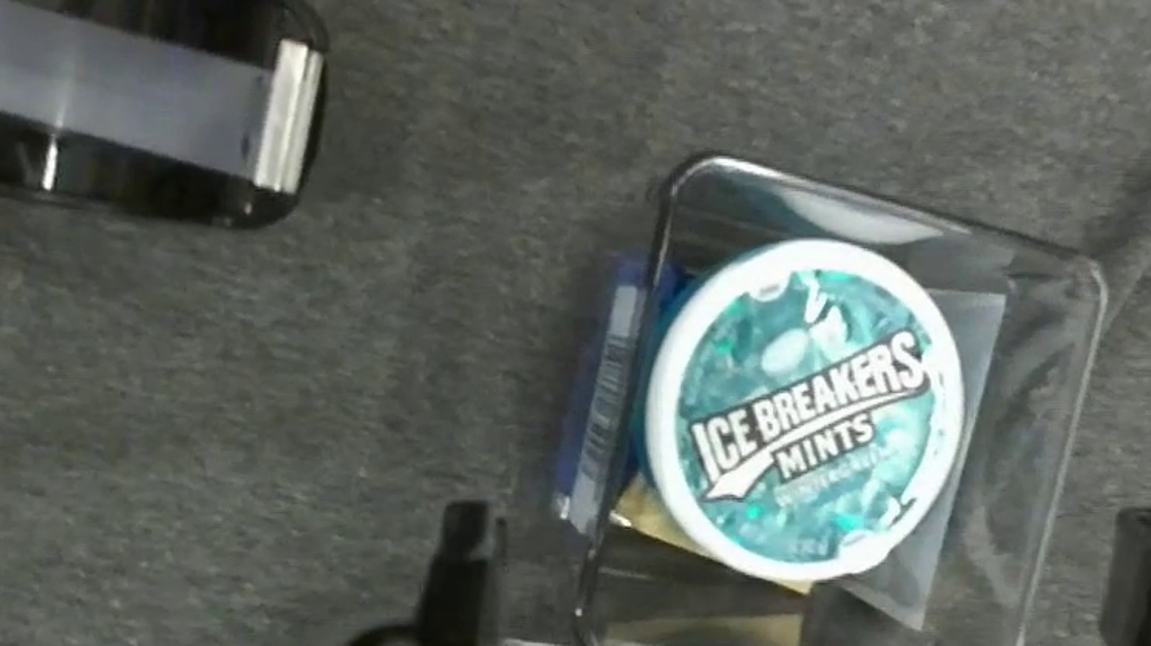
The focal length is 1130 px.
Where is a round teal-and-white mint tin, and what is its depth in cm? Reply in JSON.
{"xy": [806, 410], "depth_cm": 23.5}
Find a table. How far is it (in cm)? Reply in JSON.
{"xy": [82, 375], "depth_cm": 25.9}
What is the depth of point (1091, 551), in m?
0.33
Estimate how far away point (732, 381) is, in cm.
23.0
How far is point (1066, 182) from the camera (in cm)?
31.0
